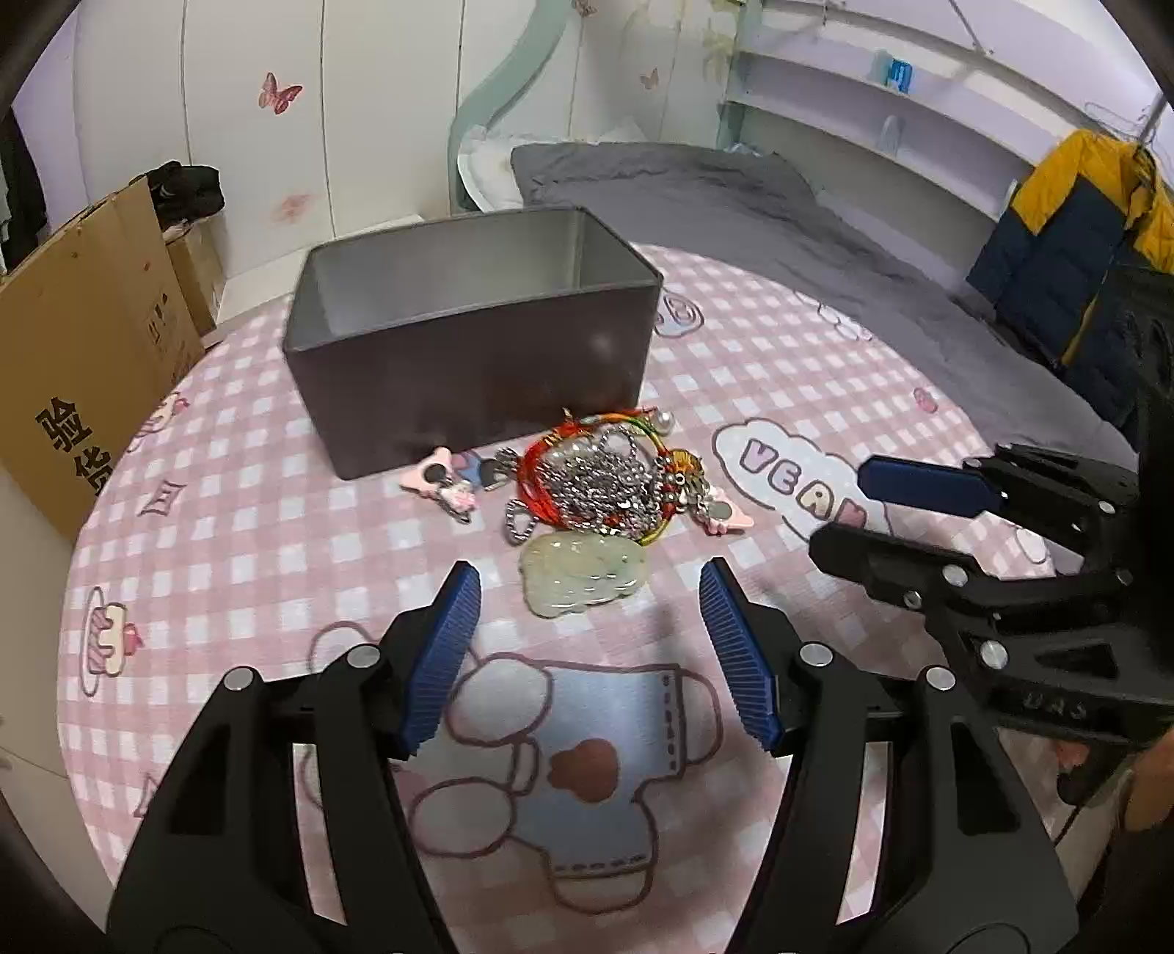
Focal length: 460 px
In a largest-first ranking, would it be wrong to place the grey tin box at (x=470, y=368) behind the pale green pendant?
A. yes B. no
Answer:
A. yes
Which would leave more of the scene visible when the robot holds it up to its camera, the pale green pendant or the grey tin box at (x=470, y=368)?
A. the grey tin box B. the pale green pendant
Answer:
B. the pale green pendant
